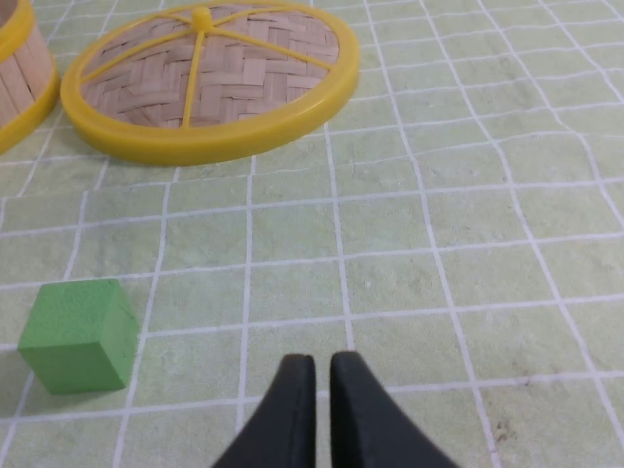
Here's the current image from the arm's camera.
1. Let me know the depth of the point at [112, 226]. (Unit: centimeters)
34.3 cm
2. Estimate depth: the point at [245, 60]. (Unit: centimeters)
42.3 cm
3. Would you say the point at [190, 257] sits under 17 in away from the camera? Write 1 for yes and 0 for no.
1
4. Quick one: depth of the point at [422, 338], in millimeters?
267 mm
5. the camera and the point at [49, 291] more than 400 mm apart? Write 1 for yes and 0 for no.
0
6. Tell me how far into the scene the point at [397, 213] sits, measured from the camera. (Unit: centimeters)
33.0 cm
